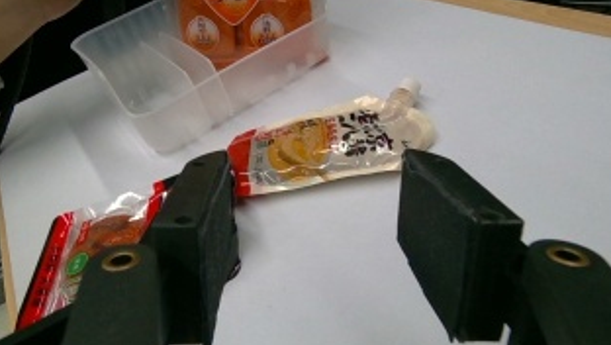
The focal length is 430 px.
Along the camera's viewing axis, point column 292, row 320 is 24.4 cm out.
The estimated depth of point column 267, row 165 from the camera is 32.3 cm.
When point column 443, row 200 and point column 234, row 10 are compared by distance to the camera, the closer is point column 443, row 200.
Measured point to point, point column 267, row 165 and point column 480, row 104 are 17.8 cm apart.
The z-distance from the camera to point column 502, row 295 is 7.6 cm.
